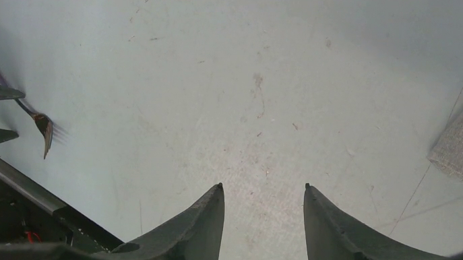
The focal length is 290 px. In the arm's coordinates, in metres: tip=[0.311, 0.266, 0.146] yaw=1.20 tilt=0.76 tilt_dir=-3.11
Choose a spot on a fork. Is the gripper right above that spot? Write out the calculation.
Fork: pixel (42, 120)
Spot straight below the gripper: (313, 148)
Gap right in the image: about -0.357 m
Gap up in the image: about 0.016 m
Image right, in the arm's axes = (cos(yaw), sin(yaw)) = (cos(1.20), sin(1.20)) = (0.362, 0.932)
Image up, in the arm's axes = (-sin(yaw), cos(yaw)) = (-0.932, 0.362)
Move = gap right * image right + gap up * image up = -0.357 * (0.362, 0.932) + 0.016 * (-0.932, 0.362) = (-0.144, -0.327) m
New position = tip + move = (0.311, 0.266) + (-0.144, -0.327) = (0.167, -0.061) m
Length of the move = sqrt((-0.144)^2 + (-0.327)^2) = 0.357 m
Lined up (within 0.02 m)? 0.357 >= 0.02, so no
